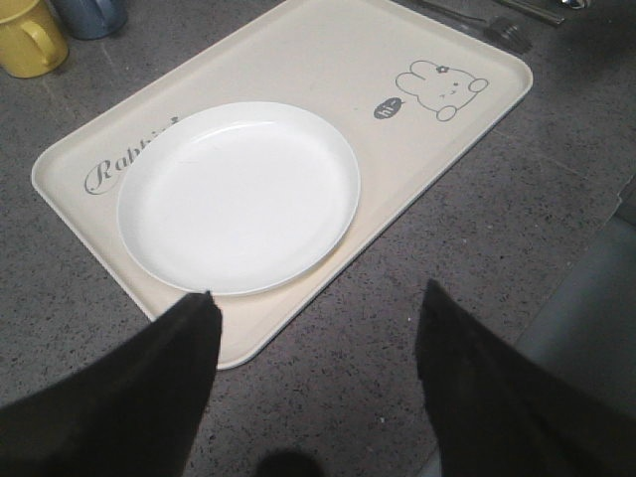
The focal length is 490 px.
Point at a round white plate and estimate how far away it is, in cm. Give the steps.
Position in the image: (241, 196)
Edge pixels: (118, 198), (358, 198)
Size in pixels = 358 - 118 = 240 px
Actual size ≈ 18.1 cm
Distance = focal length * actual size / size in pixels = 490 * 18.1 / 240 = 37.0 cm
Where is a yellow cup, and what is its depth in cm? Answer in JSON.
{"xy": [34, 47], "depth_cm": 47.2}
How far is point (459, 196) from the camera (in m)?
0.375
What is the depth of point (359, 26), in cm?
50.5
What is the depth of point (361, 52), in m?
0.482
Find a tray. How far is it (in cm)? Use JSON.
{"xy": [409, 88], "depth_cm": 44.6}
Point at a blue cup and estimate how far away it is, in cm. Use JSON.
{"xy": [89, 19], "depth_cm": 51.0}
